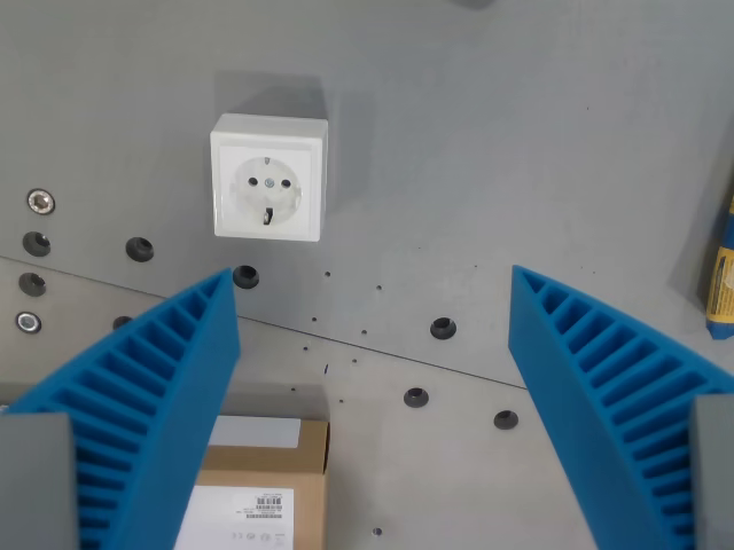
Prompt: How far would I have to move to get from the surface at (561, 68) to the tabletop at (493, 160) in a straight line? A rough figure will do.
Response: 0.07 meters

Prompt: What's the distance to the socket at (271, 179) from the camera position? A rough figure will do.
Response: 0.40 meters

Prompt: Distance from the surface at (607, 71) to the surface at (80, 276)? A rough figure will do.
Response: 0.36 meters

Prompt: More than 0.7 meters between the camera and the tabletop at (493, 160)?
Response: no

Prompt: Tell me the distance from the camera to the surface at (10, 112). A rough figure will do.
Response: 0.42 meters

Prompt: From this vantage point, how far off is the surface at (607, 71)? A rough figure will do.
Response: 0.41 meters

Prompt: How do the surface at (102, 50) and the surface at (80, 276) compare, which is closer to the camera?
Response: the surface at (102, 50)

Prompt: how far away is the surface at (672, 40) from the camera in this shot
A rough figure will do.
Response: 0.40 meters

